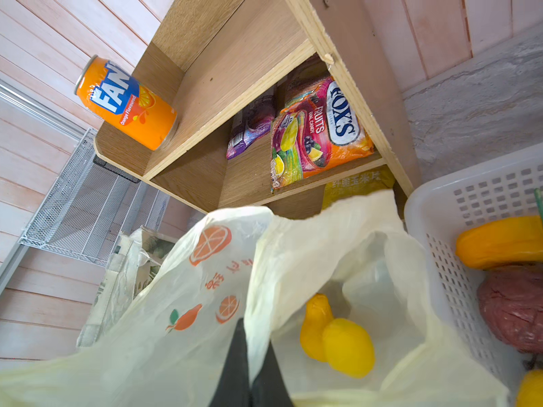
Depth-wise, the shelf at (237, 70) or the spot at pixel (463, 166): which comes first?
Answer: The shelf at (237, 70)
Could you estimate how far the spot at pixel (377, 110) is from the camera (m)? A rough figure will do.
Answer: 0.23 metres
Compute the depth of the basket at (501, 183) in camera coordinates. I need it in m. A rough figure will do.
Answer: 0.27 metres
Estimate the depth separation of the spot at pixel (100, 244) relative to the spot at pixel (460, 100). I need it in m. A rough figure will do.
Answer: 0.21 metres
